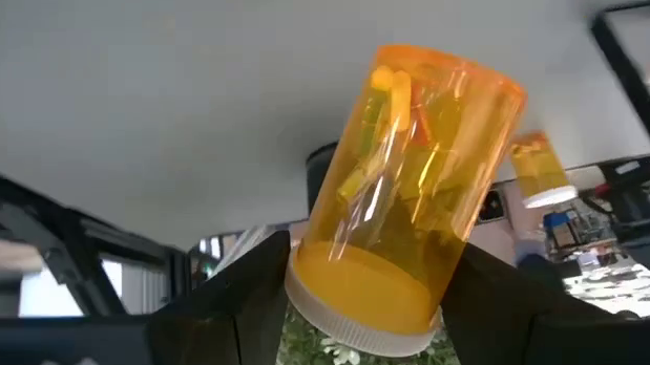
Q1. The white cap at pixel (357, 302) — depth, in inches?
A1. 2.9

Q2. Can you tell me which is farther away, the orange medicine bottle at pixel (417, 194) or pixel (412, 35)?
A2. pixel (412, 35)

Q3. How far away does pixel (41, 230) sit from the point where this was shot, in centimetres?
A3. 23.3

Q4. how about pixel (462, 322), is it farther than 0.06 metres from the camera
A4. Yes.

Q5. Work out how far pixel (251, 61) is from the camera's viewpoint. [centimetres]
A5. 16.4

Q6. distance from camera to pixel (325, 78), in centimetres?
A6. 18.7

